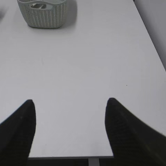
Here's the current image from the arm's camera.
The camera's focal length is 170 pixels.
farther target (the basket @ x=43, y=12, point x=133, y=126): The basket @ x=43, y=12.
sensor-to-point x=7, y=90 distance: 14.9 in.
point x=65, y=139 z-depth: 12.8 in.
viewer distance to point x=9, y=43: 18.4 in.
closer: point x=106, y=83 or point x=68, y=139: Point x=68, y=139.
